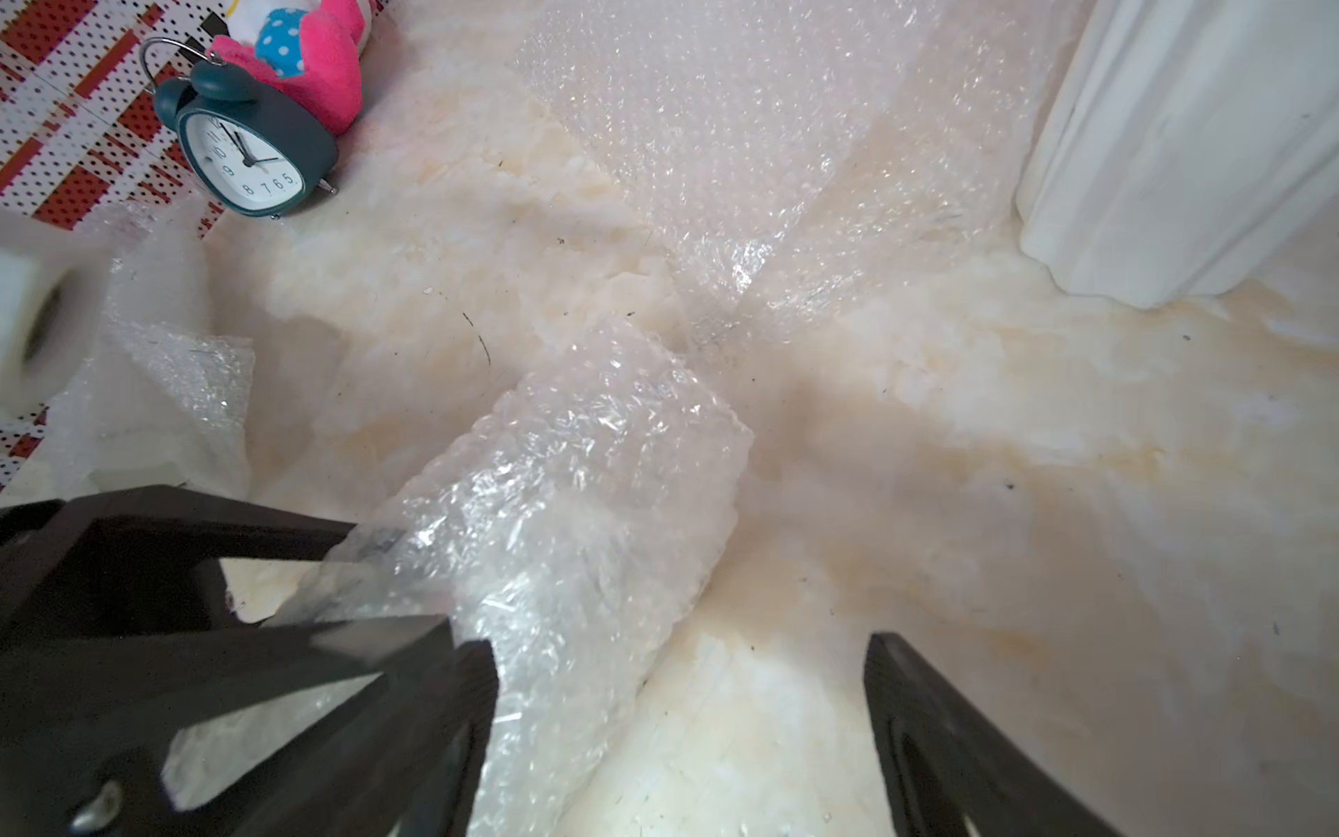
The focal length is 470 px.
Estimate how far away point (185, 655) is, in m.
0.094
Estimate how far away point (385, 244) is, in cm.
35.1
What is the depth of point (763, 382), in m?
0.214
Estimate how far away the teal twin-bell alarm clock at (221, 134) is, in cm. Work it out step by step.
True size ≈ 8.5 cm
Edge pixels: (191, 165), (269, 87)
Size in the image = √((269 - 191)² + (165 - 87)²) = 110 px
Distance from the camera = focal length × true size / size in the image = 470 × 8.5 / 110 = 36.3 cm
